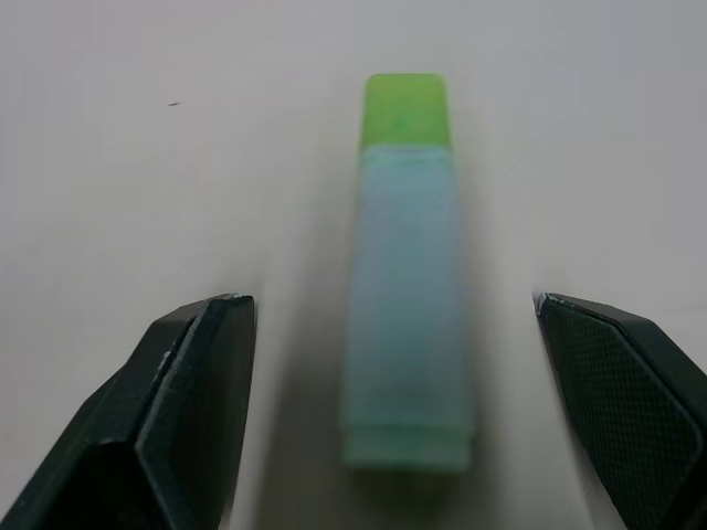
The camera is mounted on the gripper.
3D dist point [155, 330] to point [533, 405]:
0.08 metres
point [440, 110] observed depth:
0.11 metres
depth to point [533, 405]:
0.09 metres
